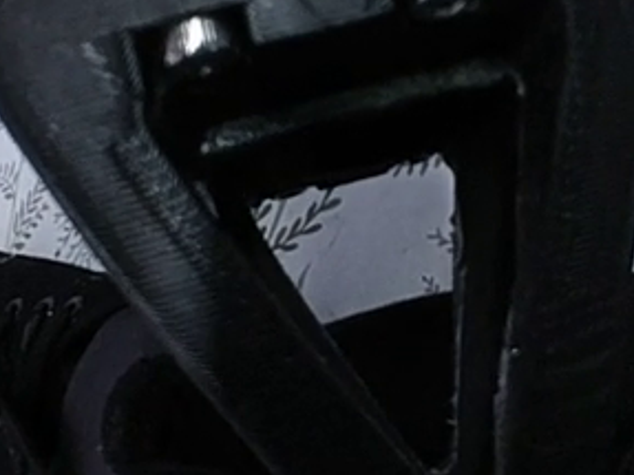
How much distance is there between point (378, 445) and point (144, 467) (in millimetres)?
61

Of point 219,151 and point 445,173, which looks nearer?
point 219,151

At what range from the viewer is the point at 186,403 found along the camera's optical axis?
120mm

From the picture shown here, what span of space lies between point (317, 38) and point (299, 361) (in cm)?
2.6

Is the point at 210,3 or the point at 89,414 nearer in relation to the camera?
the point at 210,3

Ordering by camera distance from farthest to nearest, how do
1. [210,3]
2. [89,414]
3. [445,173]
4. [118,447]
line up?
[445,173] > [89,414] > [118,447] > [210,3]

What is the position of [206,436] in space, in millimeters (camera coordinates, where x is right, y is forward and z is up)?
(-19, 120, -32)

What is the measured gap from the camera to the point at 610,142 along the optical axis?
0.192ft

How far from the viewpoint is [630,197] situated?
0.06m

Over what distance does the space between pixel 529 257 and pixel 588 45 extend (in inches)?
0.73

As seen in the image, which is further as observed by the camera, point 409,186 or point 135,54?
point 409,186

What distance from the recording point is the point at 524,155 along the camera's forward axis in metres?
0.06

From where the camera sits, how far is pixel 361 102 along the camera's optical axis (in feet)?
0.20

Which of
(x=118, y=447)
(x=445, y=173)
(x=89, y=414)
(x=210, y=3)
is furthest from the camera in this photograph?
(x=445, y=173)

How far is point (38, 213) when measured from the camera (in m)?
0.33

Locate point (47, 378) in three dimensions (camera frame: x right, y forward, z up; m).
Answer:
(-0.070, 0.186, -0.037)

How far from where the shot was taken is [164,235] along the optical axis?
5.8cm

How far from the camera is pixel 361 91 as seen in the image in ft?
0.20

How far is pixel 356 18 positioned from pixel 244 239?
20 mm

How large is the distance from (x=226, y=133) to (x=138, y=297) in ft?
0.05

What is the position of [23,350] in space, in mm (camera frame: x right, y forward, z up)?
(-82, 198, -32)

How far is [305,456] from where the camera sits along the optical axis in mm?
64
